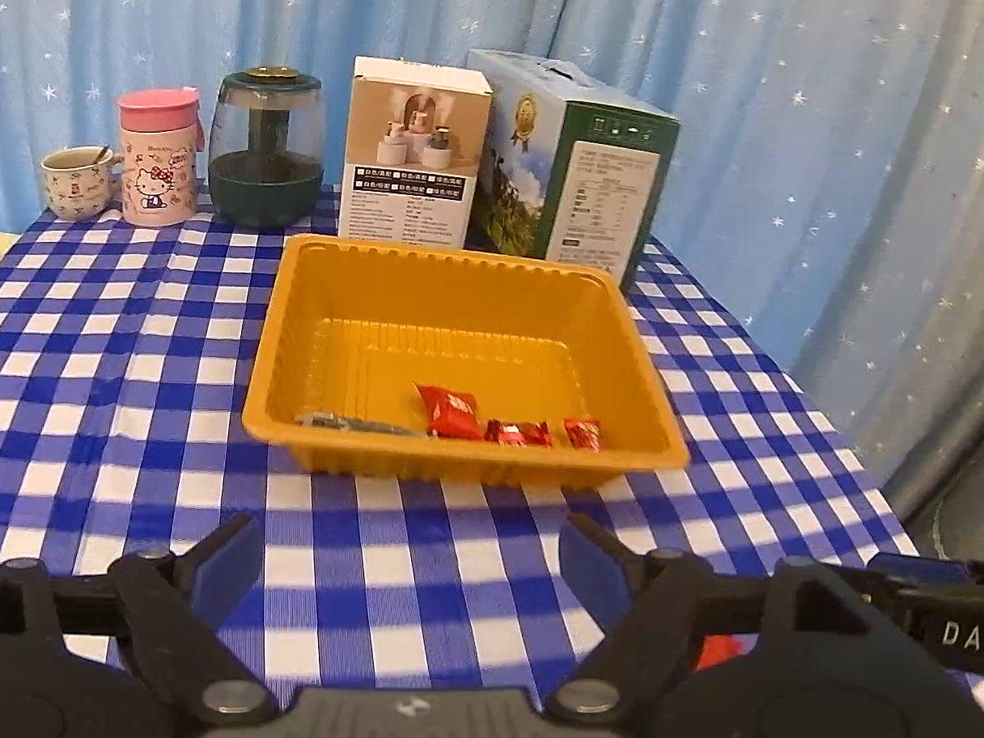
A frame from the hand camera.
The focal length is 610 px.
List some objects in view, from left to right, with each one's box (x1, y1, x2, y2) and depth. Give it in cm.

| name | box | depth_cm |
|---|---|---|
| white patterned mug | [40, 146, 121, 220] | 55.5 |
| pink thermos cup | [118, 87, 204, 227] | 54.5 |
| dark green humidifier | [208, 66, 324, 227] | 56.2 |
| yellow plastic basket | [243, 235, 688, 488] | 48.9 |
| white product box | [338, 57, 491, 248] | 54.0 |
| red snack packet | [417, 384, 483, 440] | 39.2 |
| green cardboard box | [466, 49, 679, 291] | 49.5 |
| red snack packet | [485, 419, 553, 447] | 41.2 |
| red snack packet | [564, 418, 601, 452] | 41.5 |

